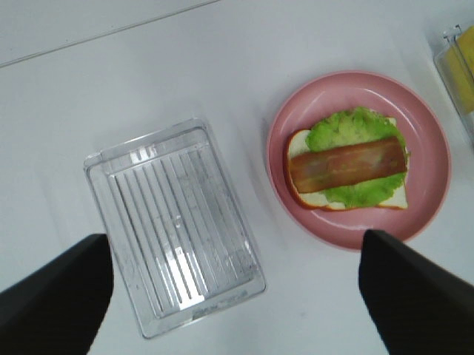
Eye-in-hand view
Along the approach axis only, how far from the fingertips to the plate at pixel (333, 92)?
338 mm

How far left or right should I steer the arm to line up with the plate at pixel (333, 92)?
right: 123 mm

